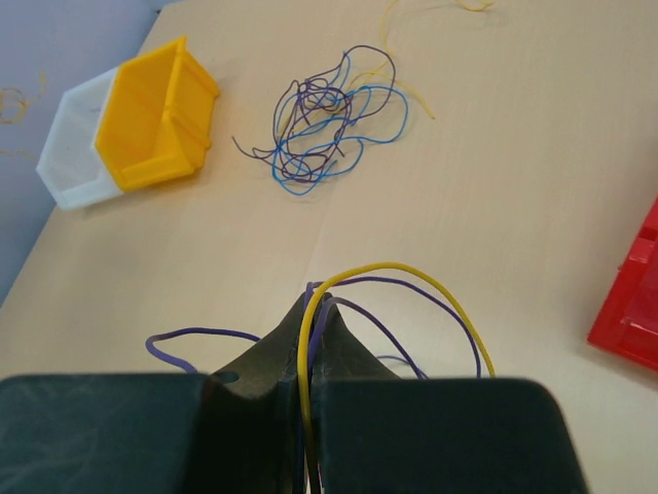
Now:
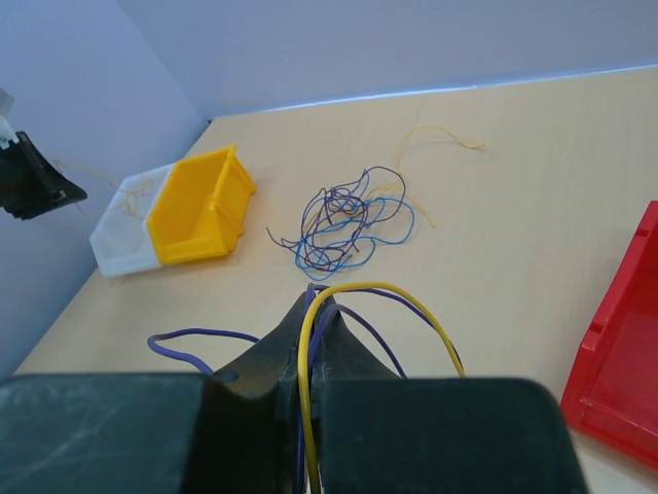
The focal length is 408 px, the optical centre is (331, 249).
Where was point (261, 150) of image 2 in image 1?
[221, 41]
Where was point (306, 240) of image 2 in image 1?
[281, 147]
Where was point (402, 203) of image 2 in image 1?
[392, 90]
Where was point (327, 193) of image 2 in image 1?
[301, 87]
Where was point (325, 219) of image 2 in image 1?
[301, 120]
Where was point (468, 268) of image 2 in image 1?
[475, 165]
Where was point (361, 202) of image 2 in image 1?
[342, 94]
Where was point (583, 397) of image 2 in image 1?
[624, 317]
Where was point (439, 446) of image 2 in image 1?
on the gripper
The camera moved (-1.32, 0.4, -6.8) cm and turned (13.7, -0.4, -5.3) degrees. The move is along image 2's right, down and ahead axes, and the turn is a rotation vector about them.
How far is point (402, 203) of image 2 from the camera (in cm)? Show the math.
In image 1: (392, 90)
Lens distortion: small
With the camera's turn undone = (392, 90) rotated by (-13.7, 0.4, 5.3) degrees = (401, 200)
Disparity in y = 200 - 203 = -3 px, too small to triangulate
Estimated depth: about 52.3 cm
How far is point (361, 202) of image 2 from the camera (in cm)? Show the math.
In image 1: (342, 94)
Lens distortion: small
With the camera's turn undone = (342, 94) rotated by (-13.7, 0.4, 5.3) degrees = (353, 200)
Disparity in x = 353 - 361 = -8 px, too small to triangulate
Estimated depth: about 55.1 cm
